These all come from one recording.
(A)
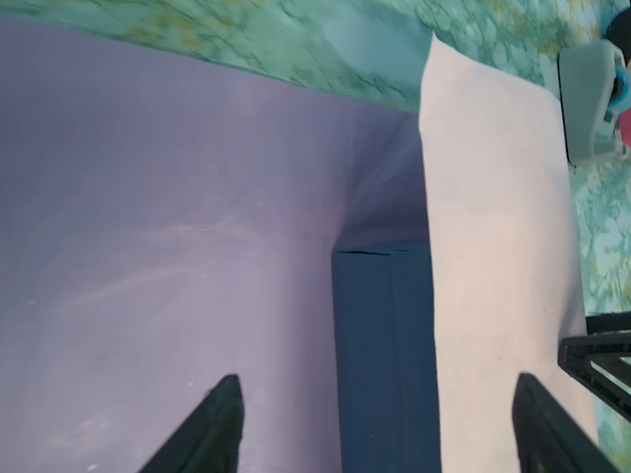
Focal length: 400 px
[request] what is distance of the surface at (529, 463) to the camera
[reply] 87 mm
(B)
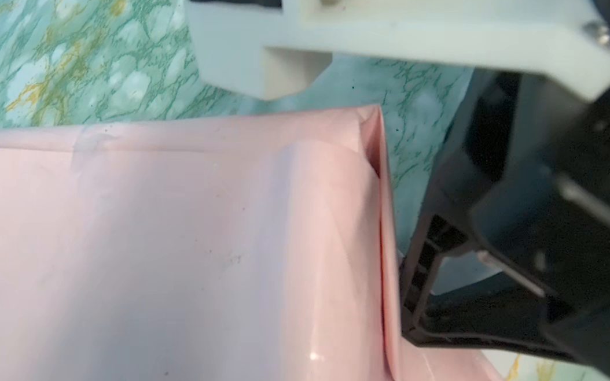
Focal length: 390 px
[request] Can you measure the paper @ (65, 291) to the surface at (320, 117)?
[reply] 91 mm
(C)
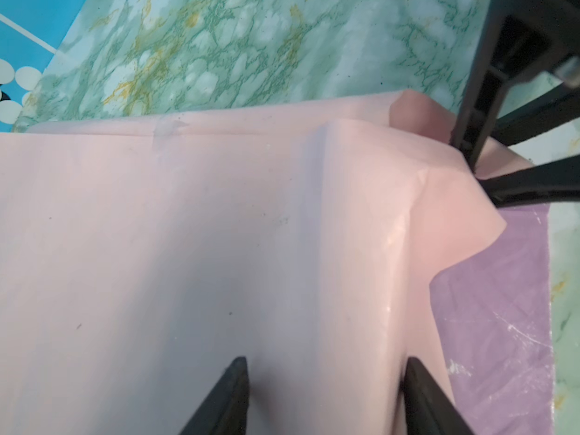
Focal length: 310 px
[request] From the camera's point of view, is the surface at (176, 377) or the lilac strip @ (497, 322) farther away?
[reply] the lilac strip @ (497, 322)
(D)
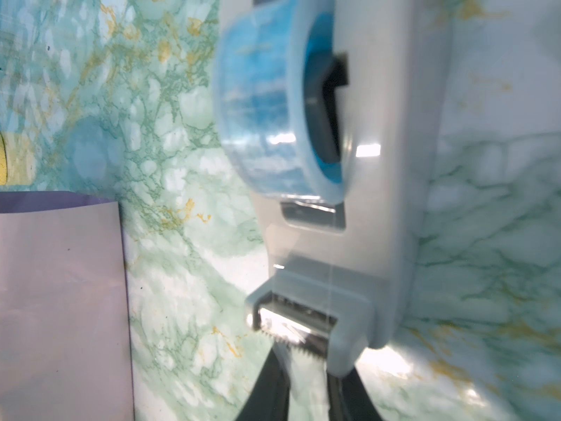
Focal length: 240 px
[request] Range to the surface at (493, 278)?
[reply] 70 mm
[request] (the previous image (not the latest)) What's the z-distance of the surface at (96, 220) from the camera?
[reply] 143 mm
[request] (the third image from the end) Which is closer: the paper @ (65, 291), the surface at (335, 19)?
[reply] the surface at (335, 19)
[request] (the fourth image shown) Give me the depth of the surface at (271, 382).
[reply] 65 mm
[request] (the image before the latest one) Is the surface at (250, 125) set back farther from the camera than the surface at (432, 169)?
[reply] yes
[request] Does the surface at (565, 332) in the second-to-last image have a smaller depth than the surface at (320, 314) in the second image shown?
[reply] no
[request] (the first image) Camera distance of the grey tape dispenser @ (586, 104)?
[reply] 358 mm
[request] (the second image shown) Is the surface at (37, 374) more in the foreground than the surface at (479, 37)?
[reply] no
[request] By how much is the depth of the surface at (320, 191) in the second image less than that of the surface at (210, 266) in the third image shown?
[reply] 22 mm
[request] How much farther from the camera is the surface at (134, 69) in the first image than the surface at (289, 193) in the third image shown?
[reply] 65 mm
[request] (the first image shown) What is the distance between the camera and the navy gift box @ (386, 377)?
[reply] 191 mm
